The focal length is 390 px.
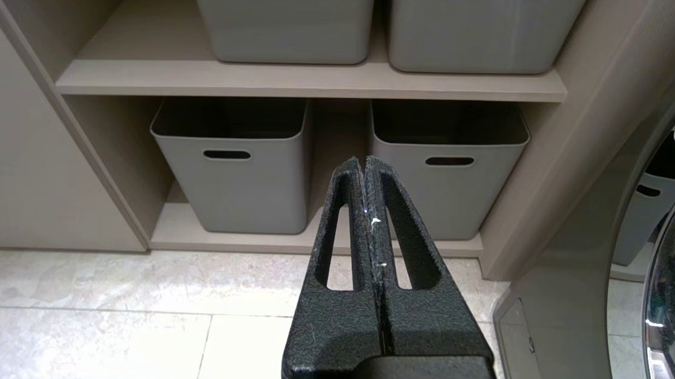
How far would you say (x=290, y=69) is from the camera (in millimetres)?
559

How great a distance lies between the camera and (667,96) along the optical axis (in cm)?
39.0

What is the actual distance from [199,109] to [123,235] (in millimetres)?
304

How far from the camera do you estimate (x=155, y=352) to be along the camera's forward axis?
0.74m

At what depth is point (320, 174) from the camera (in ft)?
3.17

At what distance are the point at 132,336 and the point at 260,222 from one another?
0.33 metres

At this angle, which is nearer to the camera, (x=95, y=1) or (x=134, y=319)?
(x=95, y=1)

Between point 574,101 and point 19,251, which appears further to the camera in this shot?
point 19,251

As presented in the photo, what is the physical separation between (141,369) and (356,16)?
2.315 ft

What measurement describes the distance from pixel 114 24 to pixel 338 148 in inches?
22.10

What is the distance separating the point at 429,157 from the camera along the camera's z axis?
63.3 centimetres

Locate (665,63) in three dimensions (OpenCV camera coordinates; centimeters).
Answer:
(35.0, -13.5, 41.8)

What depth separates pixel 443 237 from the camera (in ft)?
2.73

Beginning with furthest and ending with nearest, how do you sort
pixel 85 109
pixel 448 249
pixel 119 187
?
1. pixel 448 249
2. pixel 119 187
3. pixel 85 109

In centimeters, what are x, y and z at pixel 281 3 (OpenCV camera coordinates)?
(-7.0, -23.3, 48.6)

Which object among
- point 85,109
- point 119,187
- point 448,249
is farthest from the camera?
point 448,249

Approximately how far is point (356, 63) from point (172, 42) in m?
0.29

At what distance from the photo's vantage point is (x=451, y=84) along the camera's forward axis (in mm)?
541

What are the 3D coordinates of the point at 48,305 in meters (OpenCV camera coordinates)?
(-0.587, 0.236, 0.785)

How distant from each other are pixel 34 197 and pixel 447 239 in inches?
31.76

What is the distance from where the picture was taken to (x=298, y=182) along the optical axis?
2.374 ft

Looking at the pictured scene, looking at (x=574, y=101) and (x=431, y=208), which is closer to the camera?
(x=574, y=101)

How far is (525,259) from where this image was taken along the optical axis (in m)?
0.75
